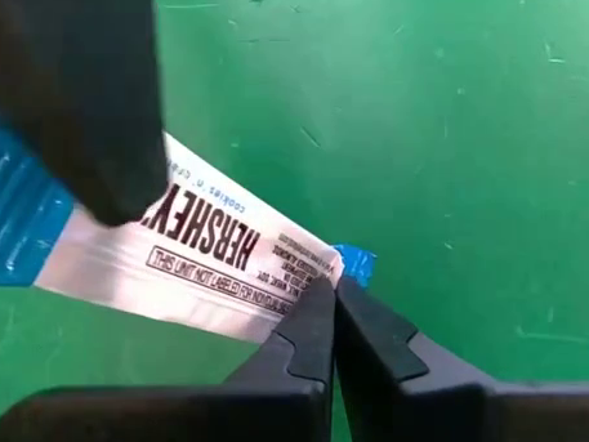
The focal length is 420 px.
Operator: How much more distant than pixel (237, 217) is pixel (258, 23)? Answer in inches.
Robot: 2.4
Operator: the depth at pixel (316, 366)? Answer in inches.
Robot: 2.4
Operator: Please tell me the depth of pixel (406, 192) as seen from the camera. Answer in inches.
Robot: 4.5
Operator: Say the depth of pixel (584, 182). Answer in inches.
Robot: 4.2
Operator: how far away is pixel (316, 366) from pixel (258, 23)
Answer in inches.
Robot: 4.7
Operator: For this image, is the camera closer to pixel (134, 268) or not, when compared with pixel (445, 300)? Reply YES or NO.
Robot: YES.
